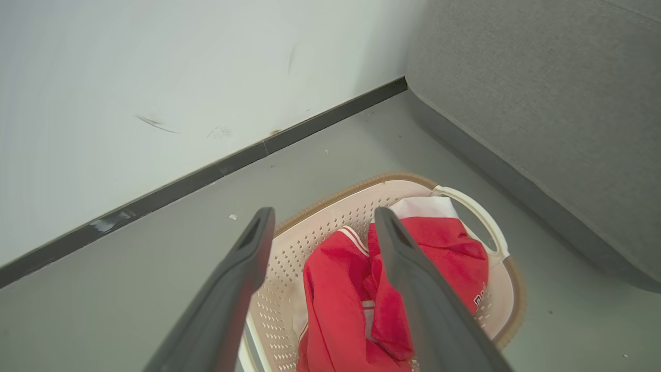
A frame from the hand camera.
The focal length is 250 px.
### Please identify which of the spot at (349, 108) and the basket seen at (320, 217) is nearest the camera. Answer in a sentence.
That's the basket seen at (320, 217).

### Find which of the spot at (173, 88) and the spot at (319, 349) lies farther from the camera. Answer in a sentence.
That would be the spot at (173, 88).

### Which sits in front relative to the camera, the spot at (462, 162) or the clothing seen at (341, 279)? Tell me briefly.
The clothing seen at (341, 279).

